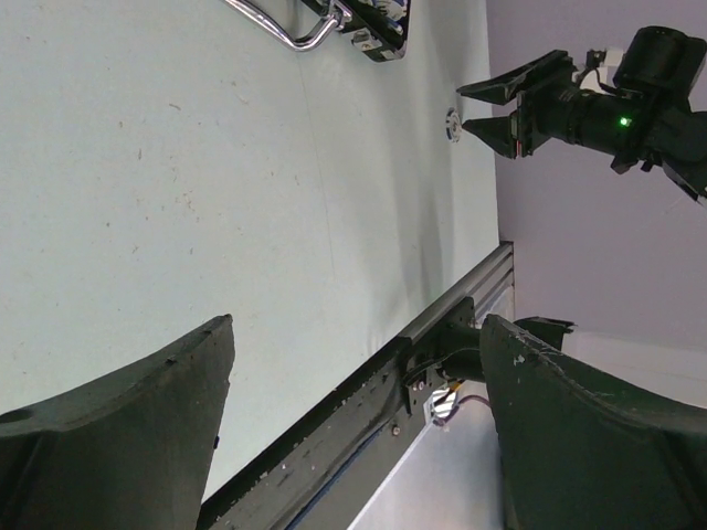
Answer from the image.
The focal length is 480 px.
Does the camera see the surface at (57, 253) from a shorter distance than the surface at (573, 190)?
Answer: Yes.
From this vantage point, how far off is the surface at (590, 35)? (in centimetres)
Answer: 65.1 cm.
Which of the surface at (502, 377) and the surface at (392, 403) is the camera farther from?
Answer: The surface at (392, 403).
